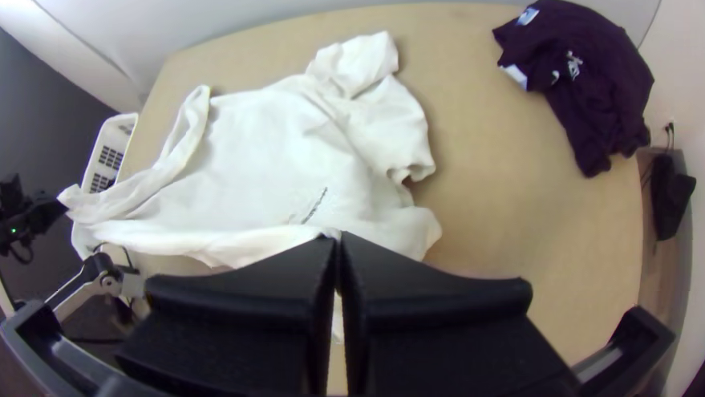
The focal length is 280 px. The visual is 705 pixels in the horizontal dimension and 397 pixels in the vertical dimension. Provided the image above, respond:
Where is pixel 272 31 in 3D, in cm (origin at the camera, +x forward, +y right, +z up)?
(54.0, -18.7, 38.7)

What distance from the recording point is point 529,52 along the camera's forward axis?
27.1 cm

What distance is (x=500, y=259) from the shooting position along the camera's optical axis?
1.011 ft

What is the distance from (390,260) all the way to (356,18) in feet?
1.817

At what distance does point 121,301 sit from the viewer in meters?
0.469

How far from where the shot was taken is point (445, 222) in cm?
34.2

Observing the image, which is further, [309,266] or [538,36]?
[538,36]

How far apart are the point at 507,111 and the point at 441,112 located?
10.3 cm

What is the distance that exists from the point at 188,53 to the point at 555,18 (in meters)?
0.919

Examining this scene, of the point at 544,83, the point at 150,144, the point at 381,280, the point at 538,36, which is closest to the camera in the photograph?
the point at 381,280

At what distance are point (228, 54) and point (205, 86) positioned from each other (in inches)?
4.48

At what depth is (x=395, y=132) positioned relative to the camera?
0.366 meters

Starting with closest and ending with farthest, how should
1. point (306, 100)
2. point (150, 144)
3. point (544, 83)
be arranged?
point (544, 83), point (306, 100), point (150, 144)

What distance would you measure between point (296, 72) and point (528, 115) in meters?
0.415

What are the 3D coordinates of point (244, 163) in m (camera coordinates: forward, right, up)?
(0.426, -0.178, 0.055)

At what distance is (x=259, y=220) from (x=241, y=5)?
548 mm

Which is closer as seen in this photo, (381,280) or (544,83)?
(381,280)

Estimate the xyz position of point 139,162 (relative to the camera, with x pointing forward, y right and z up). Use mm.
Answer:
(581, -575, 80)

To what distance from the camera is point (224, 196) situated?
0.415 m

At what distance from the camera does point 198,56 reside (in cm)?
61.9

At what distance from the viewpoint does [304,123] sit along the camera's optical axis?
1.323ft

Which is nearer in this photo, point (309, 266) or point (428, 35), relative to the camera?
point (309, 266)

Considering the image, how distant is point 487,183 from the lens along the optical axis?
33.6 cm
